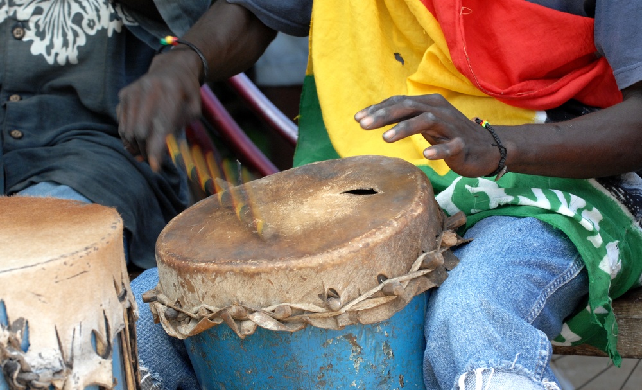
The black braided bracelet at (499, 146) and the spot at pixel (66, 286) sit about 0.52 m from each other.
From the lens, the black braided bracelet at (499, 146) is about 1.20 m away.
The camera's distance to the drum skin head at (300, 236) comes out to 1.13 m.
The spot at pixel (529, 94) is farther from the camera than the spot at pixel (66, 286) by 0.34 m.
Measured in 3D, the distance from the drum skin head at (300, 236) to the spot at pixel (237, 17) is 0.55 m.
